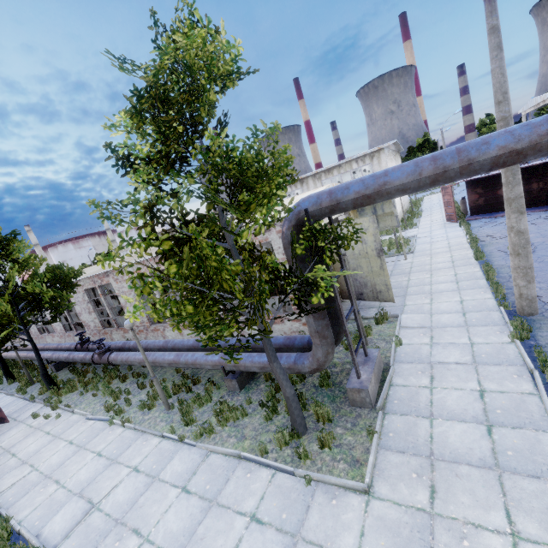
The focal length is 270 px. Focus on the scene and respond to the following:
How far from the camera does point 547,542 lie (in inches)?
146

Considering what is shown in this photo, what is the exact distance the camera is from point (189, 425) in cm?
831

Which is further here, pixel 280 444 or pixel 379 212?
pixel 379 212

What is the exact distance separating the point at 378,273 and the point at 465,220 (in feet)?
46.7

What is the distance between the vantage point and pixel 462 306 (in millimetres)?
9961

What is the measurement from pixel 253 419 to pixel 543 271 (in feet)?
39.7

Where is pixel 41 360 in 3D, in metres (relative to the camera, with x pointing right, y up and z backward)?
(-11.78, -4.36, -13.88)

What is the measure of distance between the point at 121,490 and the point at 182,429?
75.8 inches

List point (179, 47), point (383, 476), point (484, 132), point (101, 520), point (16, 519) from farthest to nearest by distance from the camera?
point (484, 132), point (16, 519), point (101, 520), point (383, 476), point (179, 47)

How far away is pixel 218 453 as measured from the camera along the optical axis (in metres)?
6.94

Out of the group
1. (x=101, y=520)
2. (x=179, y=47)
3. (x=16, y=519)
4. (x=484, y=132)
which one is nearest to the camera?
(x=179, y=47)

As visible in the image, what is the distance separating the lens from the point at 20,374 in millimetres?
18656

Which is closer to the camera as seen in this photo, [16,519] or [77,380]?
[16,519]

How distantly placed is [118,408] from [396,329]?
1050 cm

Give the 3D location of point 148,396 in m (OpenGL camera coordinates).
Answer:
(-4.60, -4.50, -10.04)

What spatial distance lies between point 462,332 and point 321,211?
642 centimetres

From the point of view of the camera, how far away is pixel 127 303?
55.5 ft

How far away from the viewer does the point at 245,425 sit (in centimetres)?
762

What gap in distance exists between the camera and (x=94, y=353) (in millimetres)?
13375

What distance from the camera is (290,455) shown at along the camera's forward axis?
6.23 metres

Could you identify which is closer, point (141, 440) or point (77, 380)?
point (141, 440)

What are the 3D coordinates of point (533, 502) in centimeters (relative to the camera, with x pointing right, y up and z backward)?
(393, -346, -415)

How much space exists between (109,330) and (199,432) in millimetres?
14951
